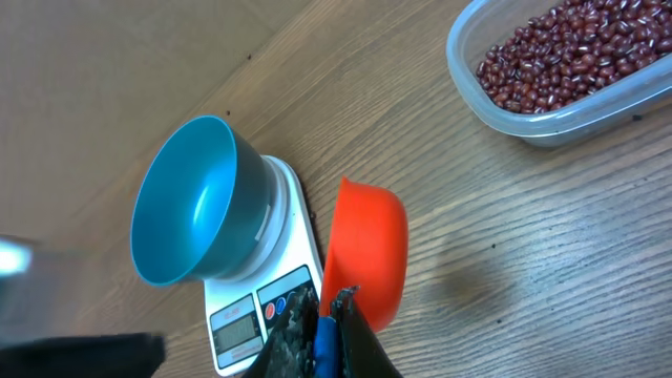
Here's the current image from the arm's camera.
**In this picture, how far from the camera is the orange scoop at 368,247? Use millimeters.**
121

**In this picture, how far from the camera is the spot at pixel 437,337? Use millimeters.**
250

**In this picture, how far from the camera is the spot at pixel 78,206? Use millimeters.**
742

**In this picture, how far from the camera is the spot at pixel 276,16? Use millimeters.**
497

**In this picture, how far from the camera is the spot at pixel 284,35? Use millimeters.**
498

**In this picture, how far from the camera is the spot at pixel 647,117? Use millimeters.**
219

